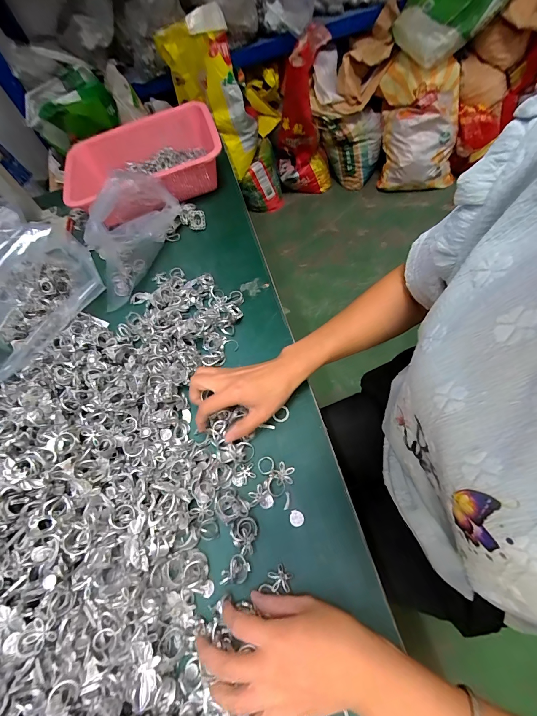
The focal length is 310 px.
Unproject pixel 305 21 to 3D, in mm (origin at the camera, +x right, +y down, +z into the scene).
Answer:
(169, -1538, 1441)

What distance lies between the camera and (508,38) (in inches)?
51.55

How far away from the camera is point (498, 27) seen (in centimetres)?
126.2

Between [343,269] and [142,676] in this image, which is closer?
[142,676]

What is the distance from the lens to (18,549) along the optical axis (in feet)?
1.055

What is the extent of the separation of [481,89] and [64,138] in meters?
1.822

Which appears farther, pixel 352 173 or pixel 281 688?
pixel 352 173

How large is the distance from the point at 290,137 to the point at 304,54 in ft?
1.001

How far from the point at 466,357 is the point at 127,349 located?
0.421 metres

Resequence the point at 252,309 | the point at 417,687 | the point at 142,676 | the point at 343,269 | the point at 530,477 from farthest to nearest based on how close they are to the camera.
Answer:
the point at 343,269 → the point at 252,309 → the point at 142,676 → the point at 417,687 → the point at 530,477

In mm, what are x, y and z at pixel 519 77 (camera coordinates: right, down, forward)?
(1080, -1203, 1353)

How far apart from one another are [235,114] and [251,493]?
5.210 ft

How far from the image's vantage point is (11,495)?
332 millimetres

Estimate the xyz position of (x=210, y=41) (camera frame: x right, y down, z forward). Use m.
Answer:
(-0.221, -1.214, 1.209)

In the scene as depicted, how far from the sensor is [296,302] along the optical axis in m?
1.379

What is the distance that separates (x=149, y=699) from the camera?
10.22 inches

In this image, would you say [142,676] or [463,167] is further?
[463,167]

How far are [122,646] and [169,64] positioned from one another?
5.901 ft

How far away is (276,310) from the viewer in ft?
1.549

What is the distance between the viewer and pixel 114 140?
0.642 meters

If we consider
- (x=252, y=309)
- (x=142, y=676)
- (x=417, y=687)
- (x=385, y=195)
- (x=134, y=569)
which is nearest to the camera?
(x=417, y=687)

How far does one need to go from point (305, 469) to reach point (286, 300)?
1.081 meters

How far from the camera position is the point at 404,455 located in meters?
0.338
